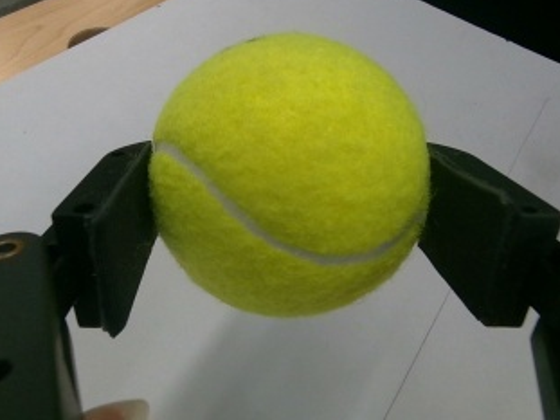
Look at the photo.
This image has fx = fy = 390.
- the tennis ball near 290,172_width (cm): 6.7
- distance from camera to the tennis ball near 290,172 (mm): 79
